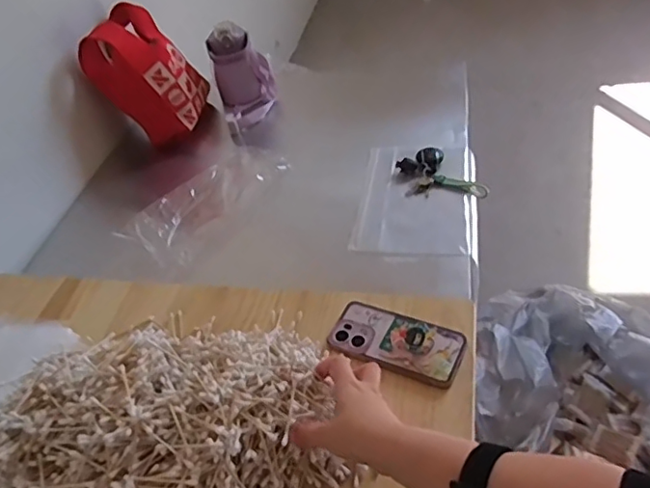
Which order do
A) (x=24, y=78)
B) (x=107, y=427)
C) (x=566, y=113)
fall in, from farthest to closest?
(x=566, y=113), (x=24, y=78), (x=107, y=427)

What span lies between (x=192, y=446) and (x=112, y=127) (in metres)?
0.908

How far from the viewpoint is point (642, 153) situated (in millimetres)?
1725

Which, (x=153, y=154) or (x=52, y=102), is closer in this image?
(x=52, y=102)

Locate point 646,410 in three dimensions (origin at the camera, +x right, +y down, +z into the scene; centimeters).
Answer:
(58.3, 30.2, 101.1)

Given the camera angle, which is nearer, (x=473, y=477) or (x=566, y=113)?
(x=473, y=477)

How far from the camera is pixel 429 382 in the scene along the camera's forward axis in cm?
64.0

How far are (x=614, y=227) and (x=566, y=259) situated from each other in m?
0.357

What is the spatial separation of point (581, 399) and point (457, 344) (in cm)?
53.6

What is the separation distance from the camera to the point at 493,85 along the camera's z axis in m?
1.804

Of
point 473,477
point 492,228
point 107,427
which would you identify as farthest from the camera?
point 492,228

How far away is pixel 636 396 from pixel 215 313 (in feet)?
2.629

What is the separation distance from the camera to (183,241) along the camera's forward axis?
985 millimetres

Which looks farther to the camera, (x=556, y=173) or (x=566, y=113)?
(x=566, y=113)

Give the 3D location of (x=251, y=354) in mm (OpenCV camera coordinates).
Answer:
(-78, 117, 590)

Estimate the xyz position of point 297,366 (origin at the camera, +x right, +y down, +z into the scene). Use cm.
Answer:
(-2.8, 12.5, 57.1)

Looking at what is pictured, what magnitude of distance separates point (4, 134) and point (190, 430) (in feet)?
2.430

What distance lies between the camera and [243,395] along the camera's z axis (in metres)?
0.529

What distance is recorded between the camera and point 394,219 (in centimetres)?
92.7

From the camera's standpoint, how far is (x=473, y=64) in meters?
1.821

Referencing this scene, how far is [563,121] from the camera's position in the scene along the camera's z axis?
6.076 feet

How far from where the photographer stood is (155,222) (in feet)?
3.279

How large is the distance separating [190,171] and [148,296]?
0.531 metres
